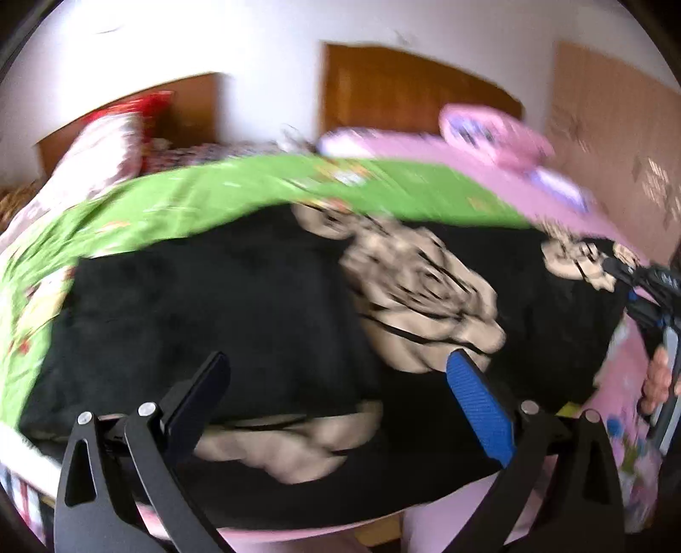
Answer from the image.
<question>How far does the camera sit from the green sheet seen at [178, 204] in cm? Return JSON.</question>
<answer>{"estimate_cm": 31.9}</answer>
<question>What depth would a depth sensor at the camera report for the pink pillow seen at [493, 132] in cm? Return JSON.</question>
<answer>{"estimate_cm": 103.3}</answer>
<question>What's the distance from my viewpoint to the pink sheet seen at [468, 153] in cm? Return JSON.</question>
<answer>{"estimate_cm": 122.8}</answer>
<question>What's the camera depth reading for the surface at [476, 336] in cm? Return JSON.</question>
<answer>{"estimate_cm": 16.8}</answer>
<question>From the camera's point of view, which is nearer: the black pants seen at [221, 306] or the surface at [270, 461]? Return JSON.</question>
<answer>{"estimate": "surface at [270, 461]"}</answer>
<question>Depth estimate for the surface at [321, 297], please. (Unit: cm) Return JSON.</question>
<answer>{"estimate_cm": 17.9}</answer>
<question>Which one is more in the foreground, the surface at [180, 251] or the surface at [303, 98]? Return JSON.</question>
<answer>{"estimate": "surface at [180, 251]"}</answer>
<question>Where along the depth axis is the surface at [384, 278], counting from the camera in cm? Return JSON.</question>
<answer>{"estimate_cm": 21.8}</answer>
